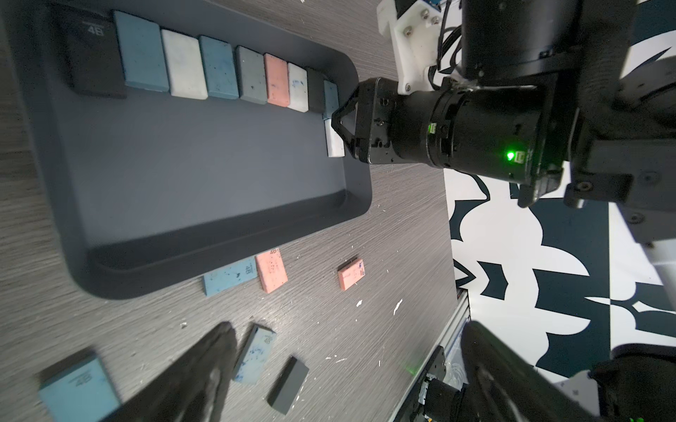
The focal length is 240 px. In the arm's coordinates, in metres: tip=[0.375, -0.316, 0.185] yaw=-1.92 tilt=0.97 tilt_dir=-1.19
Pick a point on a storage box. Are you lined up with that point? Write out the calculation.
Storage box: at (204, 251)
Where the gripper would land if lowered vertically: (210, 281)
Error right in the image ~ -0.005 m
Error up in the image ~ 0.024 m
Image right, in the arm's axes = (cos(yaw), sin(yaw)) = (cos(-1.92), sin(-1.92)) = (-0.342, -0.940)
Image up, in the arm's axes = (-sin(yaw), cos(yaw)) = (0.940, -0.342)
Move = error right * image right + error up * image up = -0.005 * (-0.342, -0.940) + 0.024 * (0.940, -0.342) = (0.024, -0.004) m
Goal = tip + move = (0.375, -0.316) + (0.024, -0.004) = (0.399, -0.320) m
Distance to move = sqrt(0.024**2 + (-0.004)**2) = 0.024 m
Lined up (within 0.02 m)? 0.024 >= 0.02, so no
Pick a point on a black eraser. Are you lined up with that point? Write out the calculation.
Black eraser: at (97, 58)
Where the gripper would land if lowered vertically: (210, 281)
Error right in the image ~ -0.078 m
Error up in the image ~ 0.144 m
Image right, in the arm's axes = (cos(yaw), sin(yaw)) = (cos(-1.92), sin(-1.92)) = (-0.342, -0.940)
Image up, in the arm's axes = (-sin(yaw), cos(yaw)) = (0.940, -0.342)
Move = error right * image right + error up * image up = -0.078 * (-0.342, -0.940) + 0.144 * (0.940, -0.342) = (0.162, 0.024) m
Goal = tip + move = (0.375, -0.316) + (0.162, 0.024) = (0.537, -0.292) m
Distance to move = sqrt(0.162**2 + 0.024**2) = 0.164 m
Lined up (within 0.02 m)? 0.164 >= 0.02, so no
